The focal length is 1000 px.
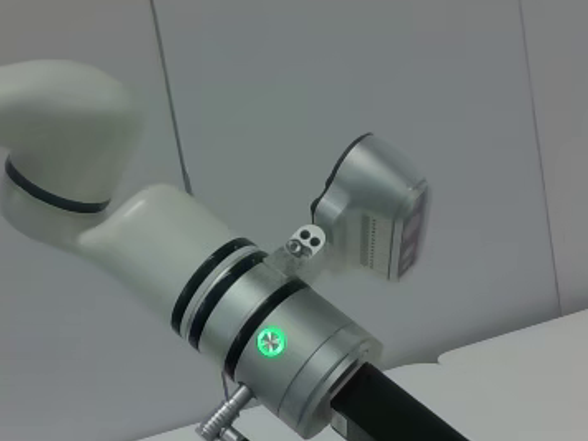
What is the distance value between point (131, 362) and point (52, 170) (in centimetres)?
40.1

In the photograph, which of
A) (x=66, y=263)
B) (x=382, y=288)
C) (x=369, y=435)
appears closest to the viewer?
(x=369, y=435)

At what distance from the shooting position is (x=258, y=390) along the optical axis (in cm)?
49.4

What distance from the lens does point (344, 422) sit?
1.598 ft

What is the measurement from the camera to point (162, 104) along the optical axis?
0.892 meters

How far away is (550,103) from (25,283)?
1.871 feet

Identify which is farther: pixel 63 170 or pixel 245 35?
pixel 245 35

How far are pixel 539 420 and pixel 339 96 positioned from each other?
0.360 metres

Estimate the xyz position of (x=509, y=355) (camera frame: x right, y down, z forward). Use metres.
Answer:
(0.202, 0.128, 0.958)

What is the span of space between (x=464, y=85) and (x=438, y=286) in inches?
7.97

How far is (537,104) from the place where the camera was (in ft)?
3.494

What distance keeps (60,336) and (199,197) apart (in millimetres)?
177

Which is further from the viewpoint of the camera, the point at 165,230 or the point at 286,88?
the point at 286,88

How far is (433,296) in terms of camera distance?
1022 millimetres

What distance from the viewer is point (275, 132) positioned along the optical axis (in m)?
0.939

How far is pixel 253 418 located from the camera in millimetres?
894

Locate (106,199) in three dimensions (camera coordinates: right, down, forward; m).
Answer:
(-0.101, -0.012, 0.536)

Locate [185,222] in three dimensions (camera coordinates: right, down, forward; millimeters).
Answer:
(-57, 1, 521)

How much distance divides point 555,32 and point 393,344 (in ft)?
1.187

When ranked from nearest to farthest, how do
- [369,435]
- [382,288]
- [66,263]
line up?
[369,435]
[66,263]
[382,288]

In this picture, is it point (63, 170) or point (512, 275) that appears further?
point (512, 275)

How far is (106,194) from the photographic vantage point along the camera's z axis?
21.04 inches

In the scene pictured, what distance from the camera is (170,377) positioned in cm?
90.3
